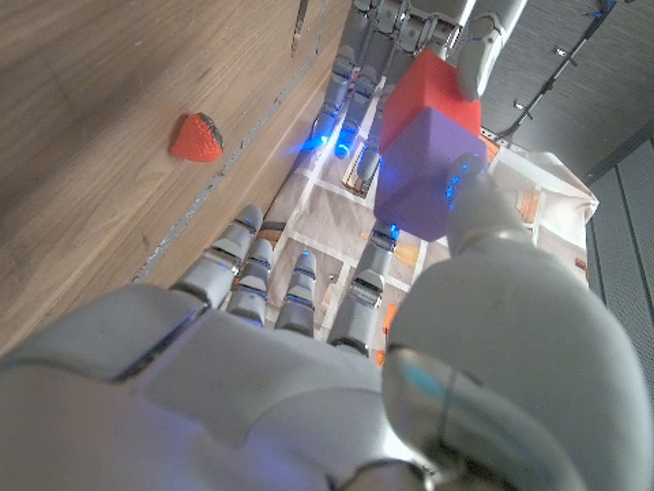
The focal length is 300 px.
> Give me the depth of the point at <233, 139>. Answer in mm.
Close to 418 millimeters.
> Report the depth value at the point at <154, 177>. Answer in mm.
Looks like 298 millimeters.
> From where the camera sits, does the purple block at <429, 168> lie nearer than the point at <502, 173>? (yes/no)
yes
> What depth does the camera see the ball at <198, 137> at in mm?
297 millimeters, roughly.
